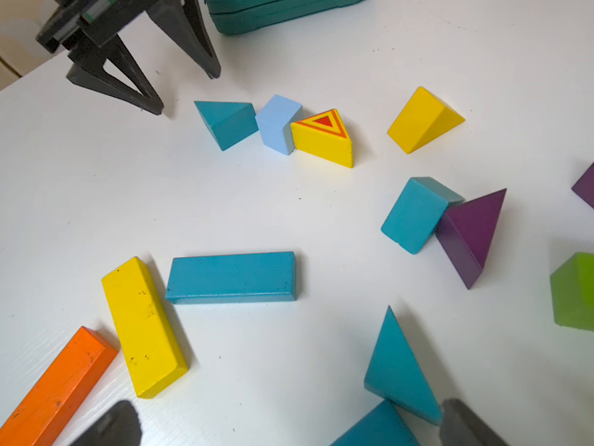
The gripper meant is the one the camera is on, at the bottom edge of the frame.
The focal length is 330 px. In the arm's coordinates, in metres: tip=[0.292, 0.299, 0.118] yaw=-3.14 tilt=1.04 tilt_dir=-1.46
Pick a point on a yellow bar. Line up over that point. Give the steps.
Yellow bar: pixel (143, 326)
Where the gripper would land: (318, 440)
Error right in the picture ≈ -0.115 m
Error up in the picture ≈ 0.061 m
Picture right, in the arm's axes = (cos(yaw), sin(yaw)) = (cos(-3.14), sin(-3.14)) = (-1.000, -0.002)
Picture up, in the arm's axes = (-sin(yaw), cos(yaw)) = (0.002, -1.000)
Move = error right × picture right + error up × picture up = -0.115 × (-1.000, -0.002) + 0.061 × (0.002, -1.000) = (0.115, -0.061) m
New position = tip + move = (0.292, 0.299) + (0.115, -0.061) = (0.407, 0.238) m
Distance to move = √(0.115² + (-0.061)²) = 0.130 m
Lined up already (within 0.02 m)? 0.130 ≥ 0.02, so no
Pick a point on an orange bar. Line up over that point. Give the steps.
Orange bar: pixel (46, 408)
Where the gripper would land: (318, 440)
Error right in the picture ≈ -0.173 m
Error up in the picture ≈ 0.015 m
Picture right, in the arm's axes = (cos(yaw), sin(yaw)) = (cos(-3.14), sin(-3.14)) = (-1.000, -0.002)
Picture up, in the arm's axes = (-sin(yaw), cos(yaw)) = (0.002, -1.000)
Move = error right × picture right + error up × picture up = -0.173 × (-1.000, -0.002) + 0.015 × (0.002, -1.000) = (0.173, -0.015) m
New position = tip + move = (0.292, 0.299) + (0.173, -0.015) = (0.465, 0.284) m
Distance to move = √(0.173² + (-0.015)²) = 0.174 m
Lined up already (within 0.02 m)? 0.174 ≥ 0.02, so no
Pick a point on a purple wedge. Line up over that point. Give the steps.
Purple wedge: pixel (470, 233)
Where the gripper would land: (318, 440)
Error right in the picture ≈ 0.096 m
Error up in the picture ≈ 0.099 m
Picture right, in the arm's axes = (cos(yaw), sin(yaw)) = (cos(-3.14), sin(-3.14)) = (-1.000, -0.002)
Picture up, in the arm's axes = (-sin(yaw), cos(yaw)) = (0.002, -1.000)
Move = error right × picture right + error up × picture up = 0.096 × (-1.000, -0.002) + 0.099 × (0.002, -1.000) = (-0.096, -0.099) m
New position = tip + move = (0.292, 0.299) + (-0.096, -0.099) = (0.196, 0.200) m
Distance to move = √((-0.096)² + (-0.099)²) = 0.138 m
Lined up already (within 0.02 m)? 0.138 ≥ 0.02, so no
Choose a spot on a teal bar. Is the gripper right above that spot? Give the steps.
Teal bar: pixel (232, 276)
Where the gripper would land: (318, 440)
Error right in the picture ≈ -0.054 m
Error up in the picture ≈ 0.090 m
Picture right, in the arm's axes = (cos(yaw), sin(yaw)) = (cos(-3.14), sin(-3.14)) = (-1.000, -0.002)
Picture up, in the arm's axes = (-sin(yaw), cos(yaw)) = (0.002, -1.000)
Move = error right × picture right + error up × picture up = -0.054 × (-1.000, -0.002) + 0.090 × (0.002, -1.000) = (0.054, -0.090) m
New position = tip + move = (0.292, 0.299) + (0.054, -0.090) = (0.346, 0.209) m
Distance to move = √(0.054² + (-0.090)²) = 0.105 m
Lined up (within 0.02 m)? 0.105 ≥ 0.02, so no
